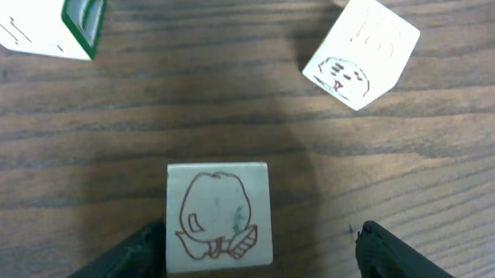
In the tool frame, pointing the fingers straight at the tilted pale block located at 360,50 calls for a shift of 37 millimetres right and 52 millimetres up.
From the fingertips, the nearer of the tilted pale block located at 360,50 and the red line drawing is the red line drawing.
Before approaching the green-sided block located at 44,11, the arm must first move 68 millimetres left and 67 millimetres up.
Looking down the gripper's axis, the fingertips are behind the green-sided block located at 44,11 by 27 millimetres.
